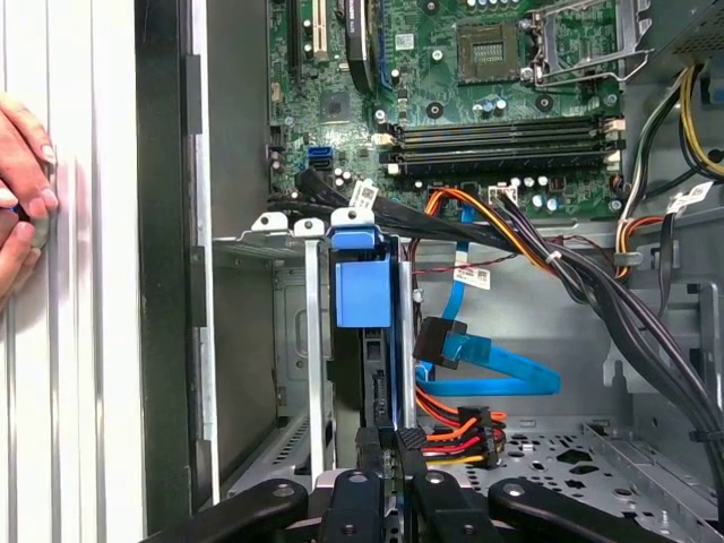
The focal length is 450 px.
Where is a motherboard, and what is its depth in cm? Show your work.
Position in the image: (413, 96)
Edges: (270, 109), (621, 109)
Size in pixels = 621 − 270 = 351 px
Real size ≈ 24.6 cm
Distance = focal length × real size ÷ size in pixels = 450 × 24.6 ÷ 351 = 31.5 cm
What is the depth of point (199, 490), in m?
0.175
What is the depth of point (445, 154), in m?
0.306
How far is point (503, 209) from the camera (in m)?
0.273
